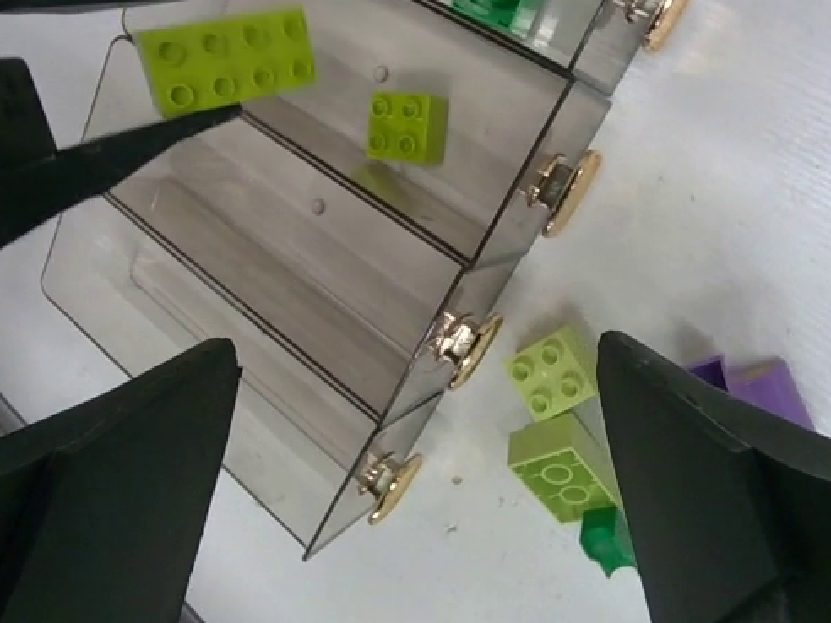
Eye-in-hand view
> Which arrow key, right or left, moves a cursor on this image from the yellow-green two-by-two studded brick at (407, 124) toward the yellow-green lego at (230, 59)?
left
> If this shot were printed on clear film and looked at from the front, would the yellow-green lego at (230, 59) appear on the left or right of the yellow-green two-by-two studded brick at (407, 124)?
left
